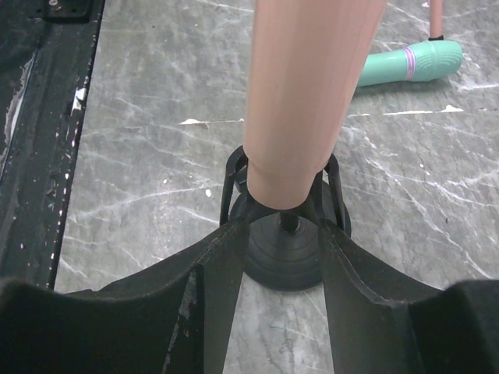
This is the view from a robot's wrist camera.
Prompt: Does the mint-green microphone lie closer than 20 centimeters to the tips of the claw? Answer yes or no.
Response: no

